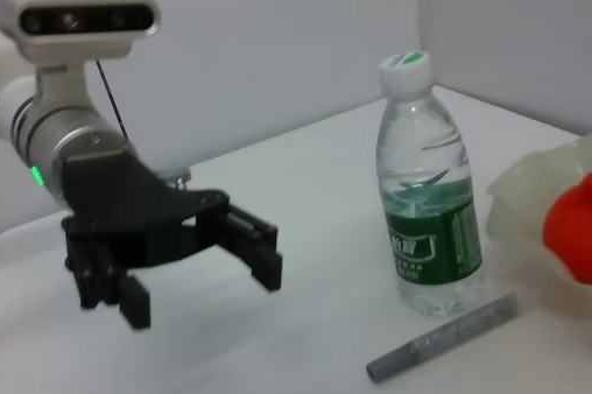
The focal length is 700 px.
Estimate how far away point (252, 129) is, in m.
0.908
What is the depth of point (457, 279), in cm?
47.0
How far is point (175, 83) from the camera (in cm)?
86.1
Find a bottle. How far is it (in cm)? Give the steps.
Pixel: (423, 169)
Edge pixels: (380, 192), (470, 177)
Size in the image = √((470 − 380)² + (192 − 177)²) = 91 px
True size ≈ 5.7 cm
Distance from the camera = focal length × true size / size in the image = 700 × 5.7 / 91 = 43.8 cm
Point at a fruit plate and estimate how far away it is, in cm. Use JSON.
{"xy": [524, 194], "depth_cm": 51.8}
